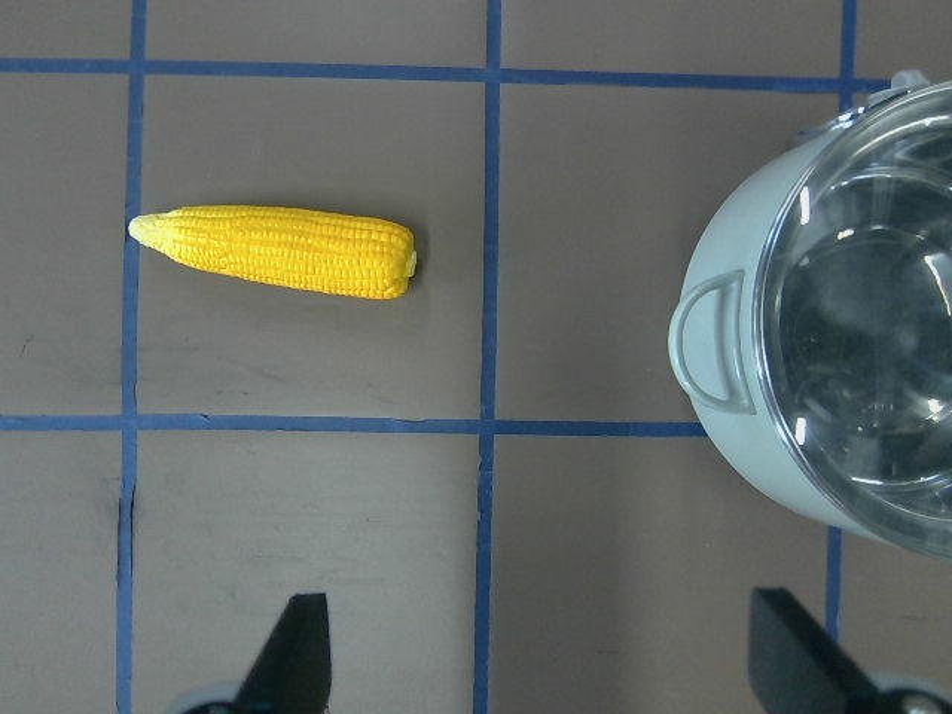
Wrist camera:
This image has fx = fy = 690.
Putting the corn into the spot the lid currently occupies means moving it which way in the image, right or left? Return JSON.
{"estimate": "right"}
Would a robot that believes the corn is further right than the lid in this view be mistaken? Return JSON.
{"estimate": "yes"}
